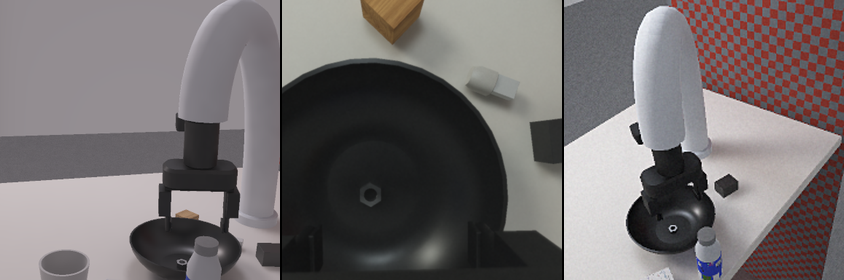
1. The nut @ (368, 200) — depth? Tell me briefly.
Seen from the camera, the nut @ (368, 200) lies at a depth of 207 millimeters.
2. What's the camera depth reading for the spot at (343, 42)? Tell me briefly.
Looking through the camera, the spot at (343, 42) is about 215 millimeters away.
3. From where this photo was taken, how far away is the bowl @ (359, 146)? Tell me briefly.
In camera coordinates, the bowl @ (359, 146) has a depth of 213 millimeters.
